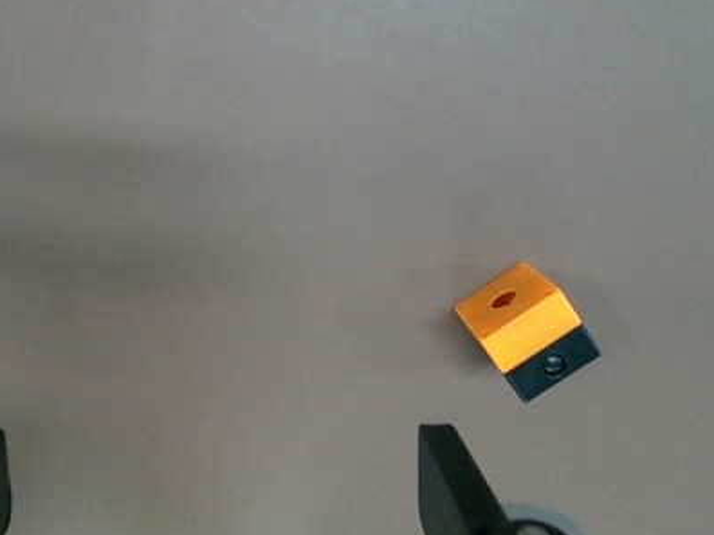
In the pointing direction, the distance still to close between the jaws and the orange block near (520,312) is 14.0 inches.
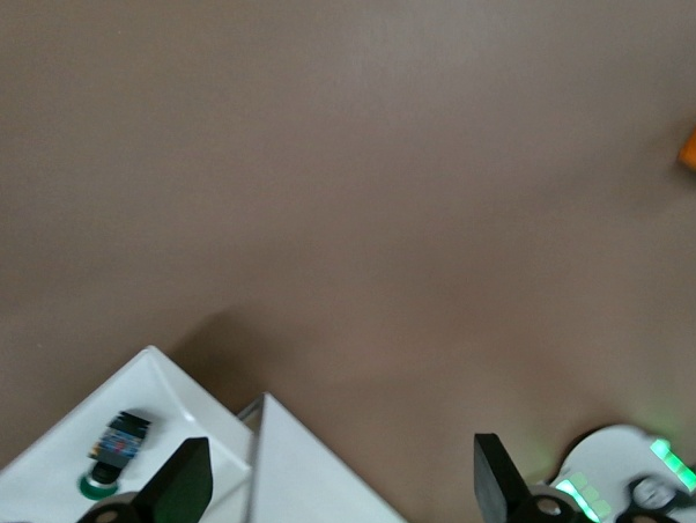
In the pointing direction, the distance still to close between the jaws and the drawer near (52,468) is 10.2 inches.
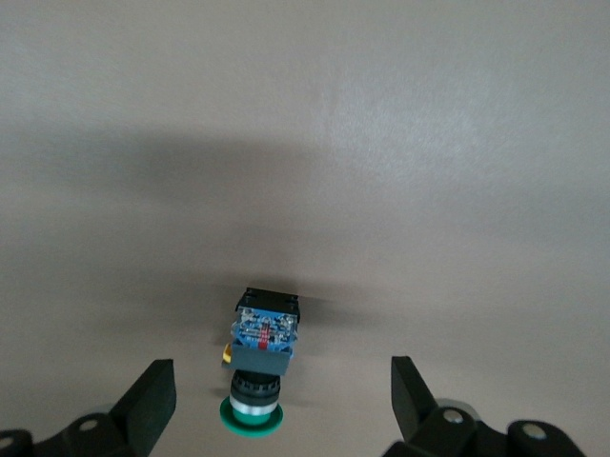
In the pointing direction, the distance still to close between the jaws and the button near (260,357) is 1.2 inches.
